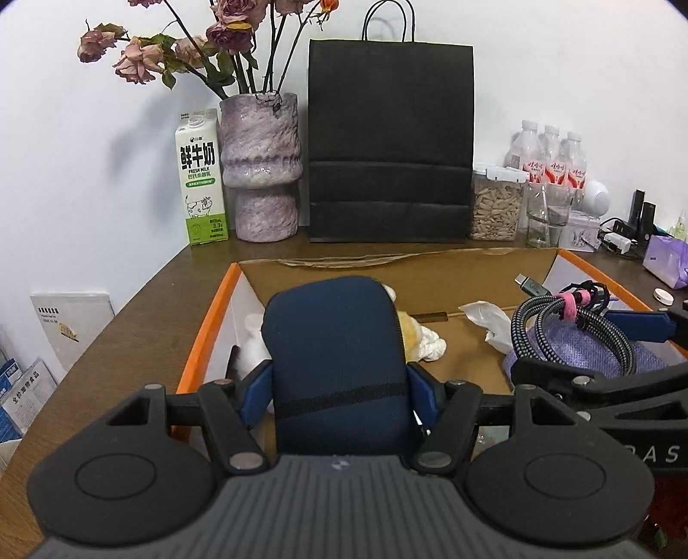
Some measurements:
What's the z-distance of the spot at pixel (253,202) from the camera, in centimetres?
48.5 centimetres
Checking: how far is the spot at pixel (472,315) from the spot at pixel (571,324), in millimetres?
103 millimetres
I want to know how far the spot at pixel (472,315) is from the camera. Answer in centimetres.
27.6 centimetres
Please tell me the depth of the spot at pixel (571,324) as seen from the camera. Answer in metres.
0.182 metres
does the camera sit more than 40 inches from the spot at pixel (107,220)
no
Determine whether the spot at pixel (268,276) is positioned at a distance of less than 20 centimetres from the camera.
no
